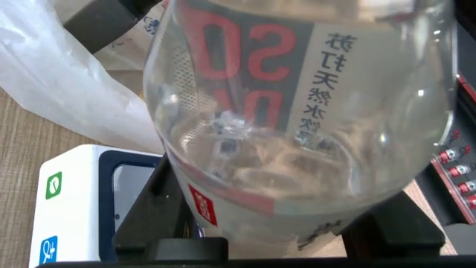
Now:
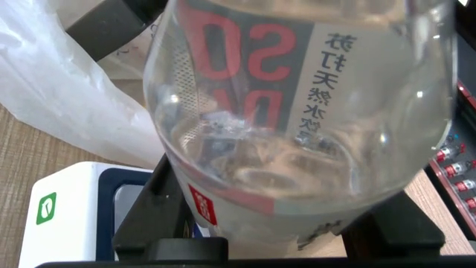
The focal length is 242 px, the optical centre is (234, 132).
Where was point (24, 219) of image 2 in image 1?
[34, 195]
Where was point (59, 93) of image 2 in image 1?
[61, 83]
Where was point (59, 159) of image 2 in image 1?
[63, 144]
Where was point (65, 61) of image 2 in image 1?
[65, 54]
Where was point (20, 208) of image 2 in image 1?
[30, 186]
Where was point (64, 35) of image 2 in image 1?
[63, 30]
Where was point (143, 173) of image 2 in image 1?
[140, 155]
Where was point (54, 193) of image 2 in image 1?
[60, 172]
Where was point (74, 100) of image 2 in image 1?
[74, 90]
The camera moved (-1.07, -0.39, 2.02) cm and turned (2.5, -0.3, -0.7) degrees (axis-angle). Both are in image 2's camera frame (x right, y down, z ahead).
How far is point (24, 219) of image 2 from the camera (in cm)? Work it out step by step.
Same point in image 1: (34, 195)
Lens distortion: small
With the camera's turn undone = (34, 195) rotated by (-2.5, 0.3, 0.7) degrees = (33, 204)
Parallax in y = 204 - 219 = -15 px
Pixels from centre = 204 - 132 = 72 px
Depth = (focal length * move down - pixels from centre * move ahead) / parallax = (242 * (-0.39) - 72 * 2.02) / (-15) = (-94.38 - 145.44) / (-15) = -239.82 / (-15) = 16.0 cm
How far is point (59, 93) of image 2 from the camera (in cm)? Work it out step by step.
Same point in image 1: (61, 83)
Lens distortion: small
With the camera's turn undone = (61, 83) rotated by (-2.5, 0.3, 0.7) degrees = (65, 92)
Parallax in x = 65 - 59 = 6 px, too small to triangulate
Depth by eye ≈ 15.9 cm
